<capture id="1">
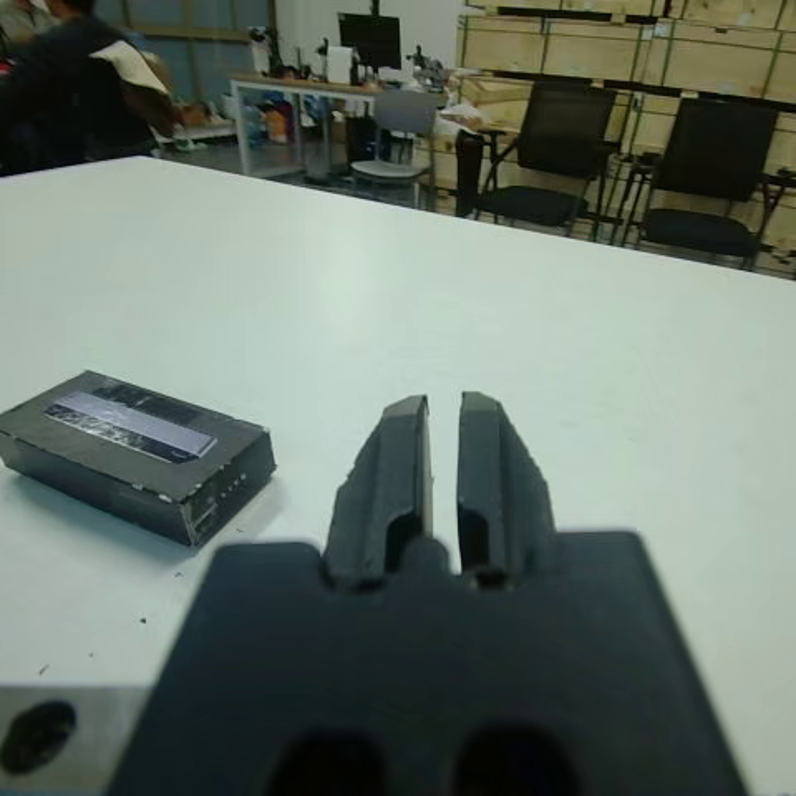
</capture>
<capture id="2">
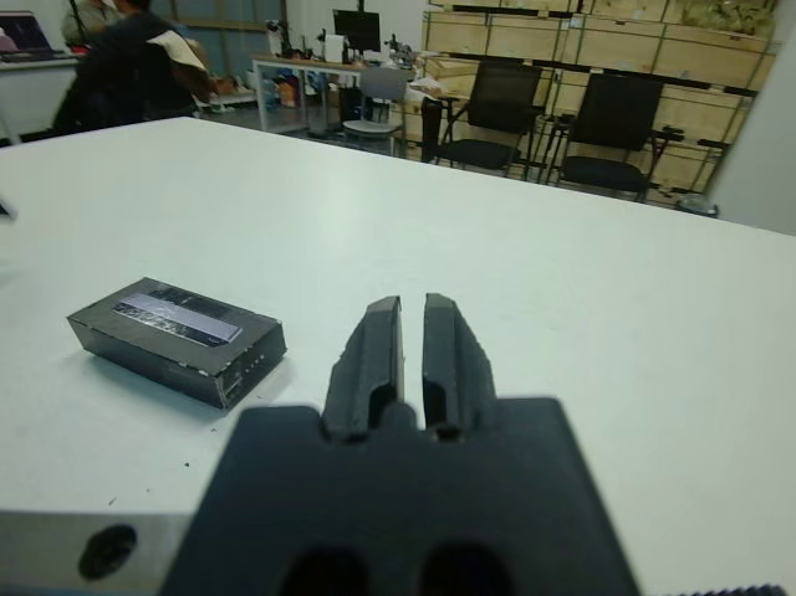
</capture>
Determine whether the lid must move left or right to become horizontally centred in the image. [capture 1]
right
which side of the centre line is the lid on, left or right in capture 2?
left
